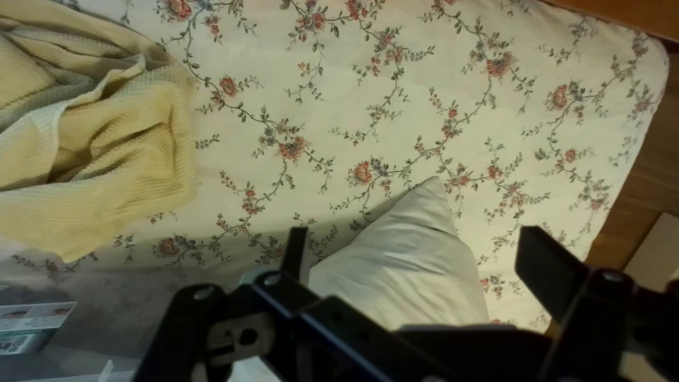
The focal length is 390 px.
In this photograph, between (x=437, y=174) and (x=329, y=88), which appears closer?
(x=329, y=88)

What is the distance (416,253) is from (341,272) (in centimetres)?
10.8

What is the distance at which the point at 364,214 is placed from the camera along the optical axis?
0.632 m

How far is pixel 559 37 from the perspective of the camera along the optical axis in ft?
1.855

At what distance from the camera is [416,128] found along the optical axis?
590 millimetres

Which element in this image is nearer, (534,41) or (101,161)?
(101,161)

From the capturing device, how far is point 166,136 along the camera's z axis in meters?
0.479

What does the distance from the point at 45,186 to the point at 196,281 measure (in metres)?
0.291

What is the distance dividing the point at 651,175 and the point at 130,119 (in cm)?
192.9

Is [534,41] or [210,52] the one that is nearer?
[210,52]

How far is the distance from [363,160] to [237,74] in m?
0.218

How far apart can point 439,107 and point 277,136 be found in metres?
0.244

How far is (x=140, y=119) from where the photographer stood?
0.443m

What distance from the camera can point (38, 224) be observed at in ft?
1.404

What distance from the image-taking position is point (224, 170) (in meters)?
0.570

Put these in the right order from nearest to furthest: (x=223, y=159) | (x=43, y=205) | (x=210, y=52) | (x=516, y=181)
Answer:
(x=43, y=205) < (x=210, y=52) < (x=223, y=159) < (x=516, y=181)

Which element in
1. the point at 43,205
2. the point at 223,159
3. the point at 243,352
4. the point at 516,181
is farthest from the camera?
the point at 516,181

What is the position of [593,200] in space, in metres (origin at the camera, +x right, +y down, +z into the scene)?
(0.449, 0.012, 0.698)

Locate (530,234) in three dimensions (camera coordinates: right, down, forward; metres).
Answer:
(0.072, 0.016, 0.149)

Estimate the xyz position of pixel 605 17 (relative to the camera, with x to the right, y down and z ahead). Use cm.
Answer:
(31.4, -21.0, 46.5)

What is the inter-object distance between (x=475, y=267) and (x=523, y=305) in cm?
23.3

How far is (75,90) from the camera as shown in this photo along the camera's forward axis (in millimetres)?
432

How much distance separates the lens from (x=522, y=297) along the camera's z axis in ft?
2.460
